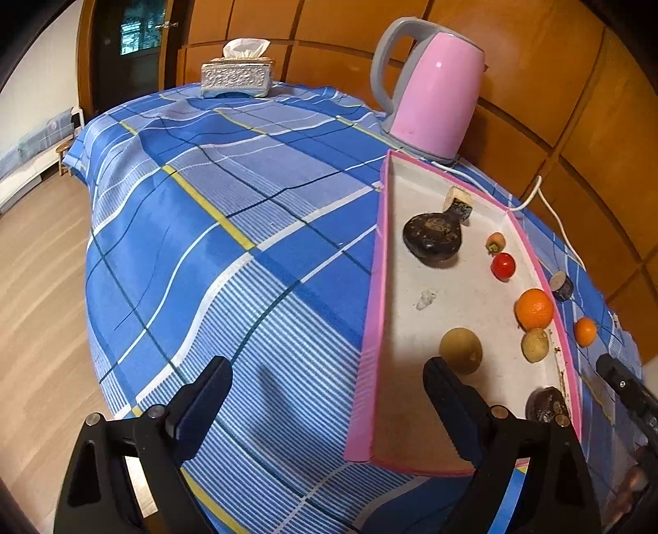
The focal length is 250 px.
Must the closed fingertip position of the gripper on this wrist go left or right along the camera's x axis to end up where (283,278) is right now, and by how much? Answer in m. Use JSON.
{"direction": "left", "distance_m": 0.026}

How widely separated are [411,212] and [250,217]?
153 mm

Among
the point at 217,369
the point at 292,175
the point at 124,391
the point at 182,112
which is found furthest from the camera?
the point at 182,112

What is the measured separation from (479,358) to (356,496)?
0.382ft

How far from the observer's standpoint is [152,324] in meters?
0.161

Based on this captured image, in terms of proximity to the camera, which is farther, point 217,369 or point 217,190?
point 217,190

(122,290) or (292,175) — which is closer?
(122,290)

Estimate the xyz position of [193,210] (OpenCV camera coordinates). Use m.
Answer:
(-0.105, -0.060, 0.173)

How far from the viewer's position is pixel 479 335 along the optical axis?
15.9 cm

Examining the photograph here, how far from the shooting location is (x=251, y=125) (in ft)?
1.041

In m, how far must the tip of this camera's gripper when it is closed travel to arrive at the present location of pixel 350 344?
0.016

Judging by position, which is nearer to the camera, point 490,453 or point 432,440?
point 490,453

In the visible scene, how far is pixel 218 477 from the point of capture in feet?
0.378

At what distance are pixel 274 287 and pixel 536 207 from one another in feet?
1.939

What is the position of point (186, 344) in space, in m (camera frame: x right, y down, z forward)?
(-0.099, 0.041, 0.156)

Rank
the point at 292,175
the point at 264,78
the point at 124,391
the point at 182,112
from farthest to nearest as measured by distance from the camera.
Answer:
the point at 264,78
the point at 182,112
the point at 292,175
the point at 124,391

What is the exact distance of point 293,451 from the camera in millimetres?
129

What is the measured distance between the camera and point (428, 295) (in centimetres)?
17.0

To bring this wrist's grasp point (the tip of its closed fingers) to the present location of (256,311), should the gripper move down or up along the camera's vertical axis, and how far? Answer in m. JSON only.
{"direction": "up", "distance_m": 0.020}

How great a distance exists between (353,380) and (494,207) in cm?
29.0

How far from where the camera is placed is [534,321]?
0.156 metres

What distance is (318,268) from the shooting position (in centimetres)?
16.3

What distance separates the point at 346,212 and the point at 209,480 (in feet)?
0.749

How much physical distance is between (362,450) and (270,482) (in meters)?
0.088

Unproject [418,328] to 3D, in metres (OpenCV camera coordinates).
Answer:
(0.057, 0.026, 0.151)

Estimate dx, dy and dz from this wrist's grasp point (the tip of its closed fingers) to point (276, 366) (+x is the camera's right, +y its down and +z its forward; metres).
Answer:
(-0.028, 0.010, 0.006)

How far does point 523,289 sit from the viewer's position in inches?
8.26
